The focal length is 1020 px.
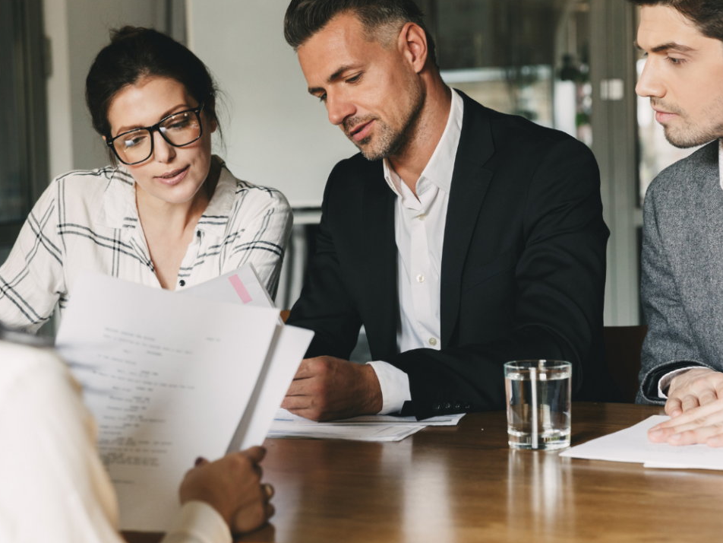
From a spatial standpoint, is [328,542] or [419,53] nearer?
[328,542]

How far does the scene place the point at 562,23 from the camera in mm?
4075

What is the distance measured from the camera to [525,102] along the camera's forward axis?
415 centimetres

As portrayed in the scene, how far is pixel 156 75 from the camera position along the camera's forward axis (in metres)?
2.10

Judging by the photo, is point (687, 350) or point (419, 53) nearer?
point (687, 350)

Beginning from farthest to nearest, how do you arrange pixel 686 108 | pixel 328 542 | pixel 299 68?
pixel 299 68
pixel 686 108
pixel 328 542

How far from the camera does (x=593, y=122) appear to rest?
4034 mm

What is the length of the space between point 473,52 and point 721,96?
8.62ft

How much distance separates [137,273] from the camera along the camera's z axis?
2216mm

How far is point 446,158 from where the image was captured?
6.68 ft

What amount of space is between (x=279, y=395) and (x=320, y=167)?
2.83 meters

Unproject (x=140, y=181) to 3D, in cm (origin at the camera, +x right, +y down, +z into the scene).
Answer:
(-46, -19, 215)

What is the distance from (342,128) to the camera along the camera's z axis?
207 centimetres

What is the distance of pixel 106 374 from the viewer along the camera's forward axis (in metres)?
1.06

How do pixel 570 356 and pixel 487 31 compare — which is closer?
pixel 570 356

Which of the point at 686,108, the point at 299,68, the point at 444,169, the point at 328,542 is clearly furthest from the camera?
the point at 299,68

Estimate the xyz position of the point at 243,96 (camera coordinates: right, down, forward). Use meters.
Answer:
(-0.45, -0.67, 3.92)

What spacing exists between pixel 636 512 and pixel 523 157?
1015 millimetres

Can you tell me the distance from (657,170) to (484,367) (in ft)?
8.58

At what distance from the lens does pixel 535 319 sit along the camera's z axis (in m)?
1.74

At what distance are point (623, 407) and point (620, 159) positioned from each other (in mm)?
2617

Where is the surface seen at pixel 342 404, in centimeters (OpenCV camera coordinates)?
(-3, 20, 153)

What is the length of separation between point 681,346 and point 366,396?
57cm
